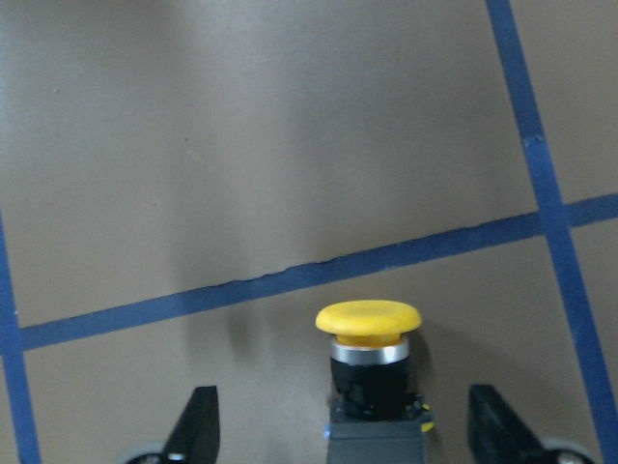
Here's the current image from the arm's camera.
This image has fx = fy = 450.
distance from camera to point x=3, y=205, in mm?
Estimated at 203 millimetres.
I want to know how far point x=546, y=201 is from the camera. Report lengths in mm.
Its depth is about 186 millimetres.
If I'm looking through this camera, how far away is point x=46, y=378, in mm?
The camera is 198 millimetres from point x=46, y=378.
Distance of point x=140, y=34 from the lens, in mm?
That's 203 millimetres.
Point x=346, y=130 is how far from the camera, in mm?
The camera is 194 millimetres from point x=346, y=130.
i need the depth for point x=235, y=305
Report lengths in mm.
It's roughly 194 millimetres from the lens.
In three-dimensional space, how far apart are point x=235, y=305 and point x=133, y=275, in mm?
Close to 47 millimetres.
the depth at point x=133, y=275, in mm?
I'd estimate 197 millimetres.
